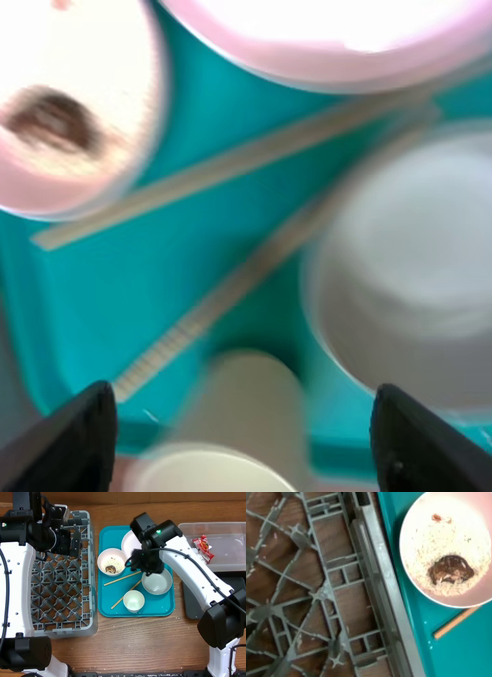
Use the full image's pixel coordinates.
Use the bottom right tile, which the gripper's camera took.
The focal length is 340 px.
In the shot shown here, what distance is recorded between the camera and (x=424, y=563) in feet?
1.110

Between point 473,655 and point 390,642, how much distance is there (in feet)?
0.365

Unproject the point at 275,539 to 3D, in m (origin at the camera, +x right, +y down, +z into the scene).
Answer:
(-0.092, -0.044, 0.338)

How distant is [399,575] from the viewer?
348 mm

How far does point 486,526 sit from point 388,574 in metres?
0.149

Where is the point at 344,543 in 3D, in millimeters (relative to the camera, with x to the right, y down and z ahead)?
(-24, -41, 340)

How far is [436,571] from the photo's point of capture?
1.108 ft

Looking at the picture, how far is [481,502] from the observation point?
0.332 meters

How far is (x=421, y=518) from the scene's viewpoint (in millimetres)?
336

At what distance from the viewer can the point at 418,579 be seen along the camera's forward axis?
33.4 cm

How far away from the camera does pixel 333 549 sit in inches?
13.34

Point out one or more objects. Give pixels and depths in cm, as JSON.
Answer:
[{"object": "brown scrap", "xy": [450, 573], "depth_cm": 33.7}]

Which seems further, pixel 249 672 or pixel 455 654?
pixel 455 654

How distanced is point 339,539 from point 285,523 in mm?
56

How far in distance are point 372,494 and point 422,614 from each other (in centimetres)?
13.6

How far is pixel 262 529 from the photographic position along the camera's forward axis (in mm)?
327
